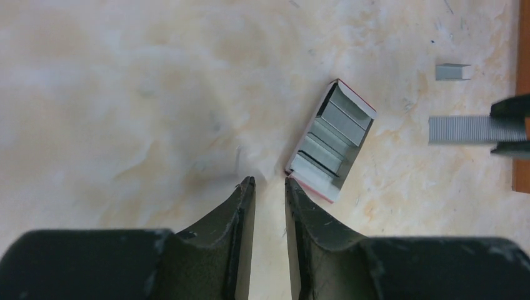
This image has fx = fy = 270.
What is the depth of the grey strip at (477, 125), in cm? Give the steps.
Real size ≈ 1.3 cm
Edge pixels: (477, 115), (477, 143)
Size in pixels = 143 - 115 = 28 px
Depth = focal length * real size / size in pixels = 270 * 1.3 / 28 = 12.5 cm
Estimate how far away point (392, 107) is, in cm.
20.6
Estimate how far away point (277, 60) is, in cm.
16.5
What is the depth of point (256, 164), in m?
0.162
